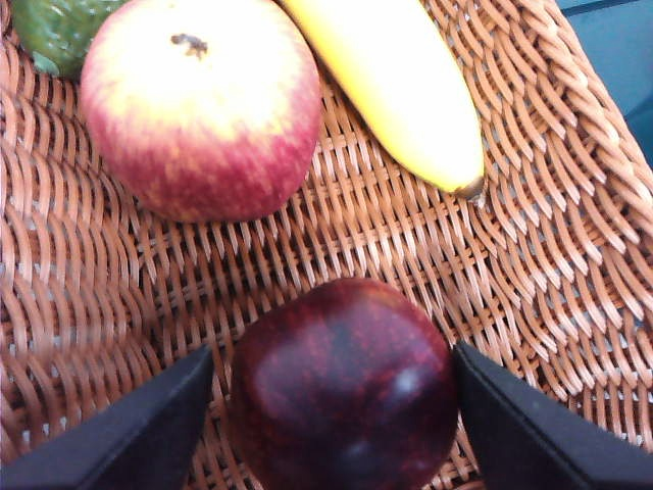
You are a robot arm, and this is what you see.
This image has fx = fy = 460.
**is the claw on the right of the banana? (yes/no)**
no

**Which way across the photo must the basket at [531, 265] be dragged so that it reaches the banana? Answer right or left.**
left

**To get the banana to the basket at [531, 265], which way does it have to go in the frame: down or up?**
down

